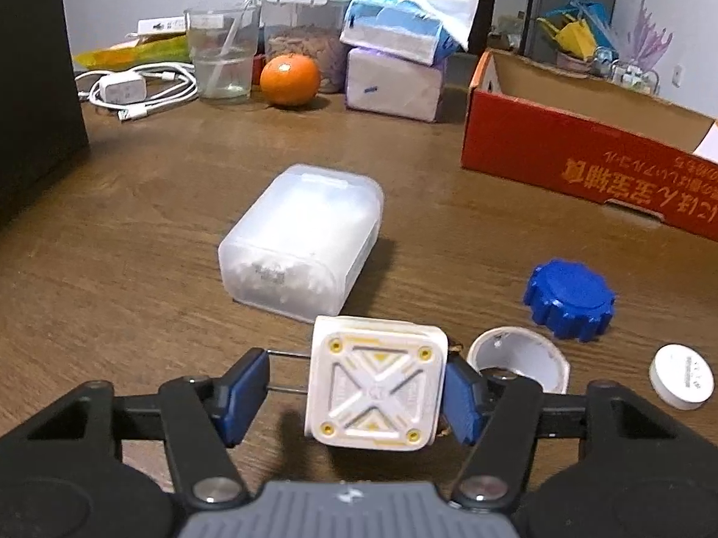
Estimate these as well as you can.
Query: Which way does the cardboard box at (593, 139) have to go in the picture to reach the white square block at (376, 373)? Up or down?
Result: down
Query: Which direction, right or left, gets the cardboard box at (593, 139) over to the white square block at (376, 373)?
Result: left
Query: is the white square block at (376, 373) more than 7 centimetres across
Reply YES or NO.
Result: NO.
